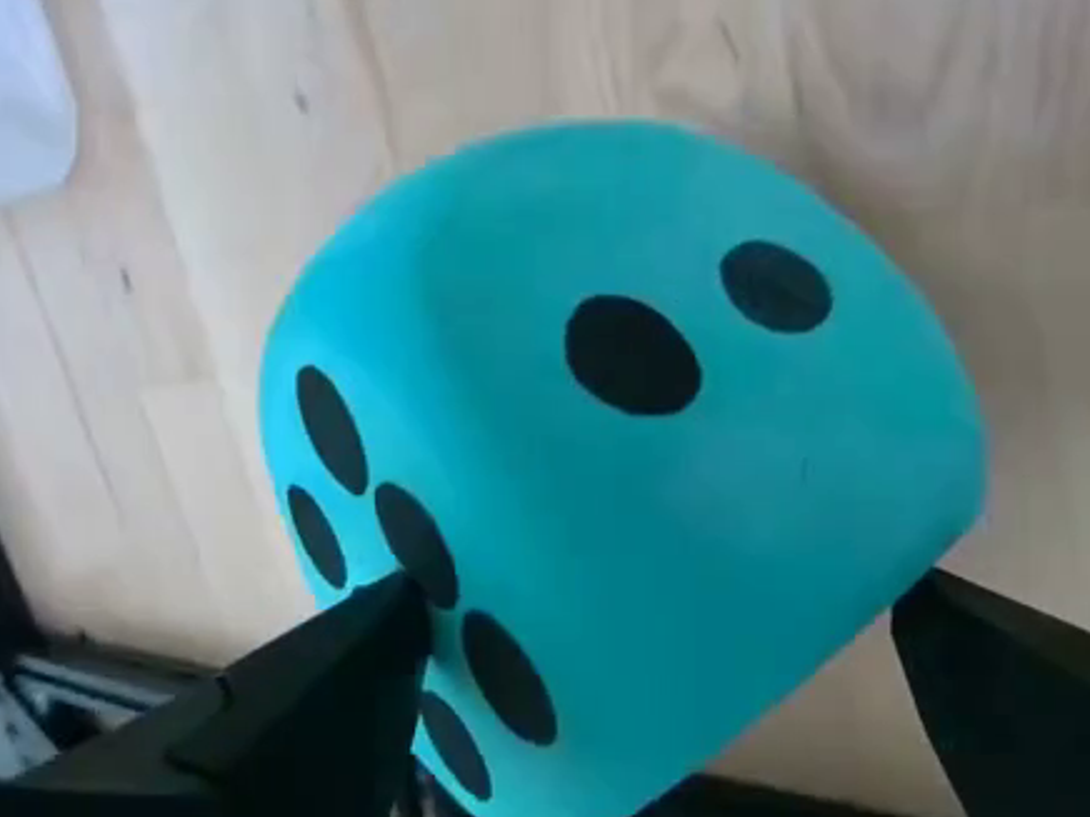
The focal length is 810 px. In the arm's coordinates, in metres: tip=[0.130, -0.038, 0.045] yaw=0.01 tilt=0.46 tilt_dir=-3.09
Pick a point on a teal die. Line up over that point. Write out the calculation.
Teal die: pixel (616, 458)
Where the gripper would land: (656, 594)
Gap right in the picture ≈ 0.003 m
Gap up in the picture ≈ 0.027 m
Picture right, in the arm's axes = (cos(yaw), sin(yaw)) = (cos(0.01), sin(0.01)) = (1.000, 0.010)
Picture up, in the arm's axes = (-sin(yaw), cos(yaw)) = (-0.010, 1.000)
Move = gap right × picture right + gap up × picture up = 0.003 × (1.000, 0.010) + 0.027 × (-0.010, 1.000) = (0.003, 0.027) m
Goal = tip + move = (0.130, -0.038) + (0.003, 0.027) = (0.133, -0.011) m
Length of the move = √(0.003² + 0.027²) = 0.027 m
Lined up before moving (within 0.02 m)? 0.027 ≥ 0.02, so no
